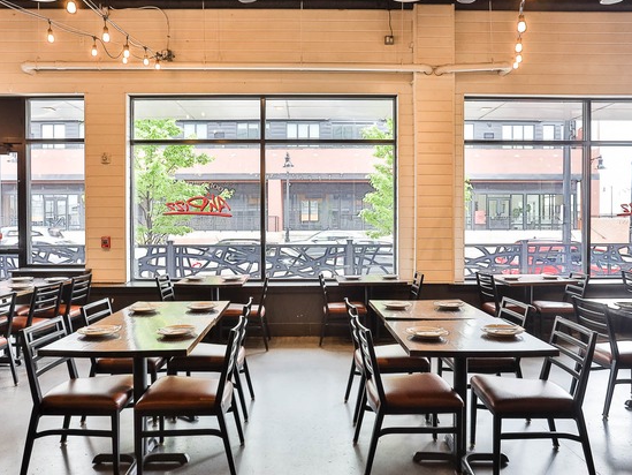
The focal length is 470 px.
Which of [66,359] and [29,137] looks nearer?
[66,359]

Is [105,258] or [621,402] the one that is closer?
[621,402]

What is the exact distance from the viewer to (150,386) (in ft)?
9.47

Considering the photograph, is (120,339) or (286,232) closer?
(120,339)

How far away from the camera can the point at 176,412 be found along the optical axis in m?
2.64

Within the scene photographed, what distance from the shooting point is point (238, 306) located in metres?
5.81

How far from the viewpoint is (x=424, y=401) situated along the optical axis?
2.70 meters

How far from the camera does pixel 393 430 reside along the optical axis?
271 centimetres

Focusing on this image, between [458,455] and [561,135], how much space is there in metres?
5.44

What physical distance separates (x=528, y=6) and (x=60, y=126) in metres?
6.66

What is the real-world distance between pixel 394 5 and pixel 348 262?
11.7 ft

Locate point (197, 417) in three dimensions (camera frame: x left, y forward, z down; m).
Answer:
(0.91, 3.57, 1.38)

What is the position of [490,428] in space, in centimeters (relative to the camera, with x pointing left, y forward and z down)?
(-126, 339, 137)

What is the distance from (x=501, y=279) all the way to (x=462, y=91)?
102 inches

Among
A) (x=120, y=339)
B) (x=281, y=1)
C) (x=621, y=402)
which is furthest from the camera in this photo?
(x=281, y=1)

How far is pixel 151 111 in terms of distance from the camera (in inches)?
257

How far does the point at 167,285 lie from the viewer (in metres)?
5.58

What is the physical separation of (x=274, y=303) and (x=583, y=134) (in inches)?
195

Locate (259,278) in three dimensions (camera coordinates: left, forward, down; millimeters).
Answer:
(792, 6530, 572)

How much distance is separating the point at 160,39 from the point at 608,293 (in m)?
7.02

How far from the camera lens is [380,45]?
6382 mm

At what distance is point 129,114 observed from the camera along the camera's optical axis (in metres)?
6.42

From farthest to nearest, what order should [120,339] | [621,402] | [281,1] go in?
[281,1], [621,402], [120,339]
